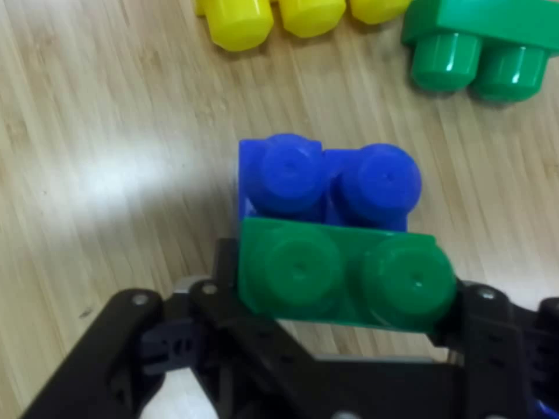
Which sits further from the lens, the green two-stud plastic brick at pixel (346,275) or the chunky blue plastic brick at pixel (327,187)?
A. the green two-stud plastic brick
B. the chunky blue plastic brick
-> B
need distance the chunky blue plastic brick at pixel (327,187) to the green two-stud plastic brick at pixel (346,275)
A. 52 mm
B. 35 mm
C. 24 mm
-> B
What distance is the surface at (357,28) from the camera at?
A. 204 mm
B. 108 mm
C. 57 mm
-> A
Which is further off, the surface at (491,152) or the surface at (246,338)?
A. the surface at (246,338)
B. the surface at (491,152)
-> B
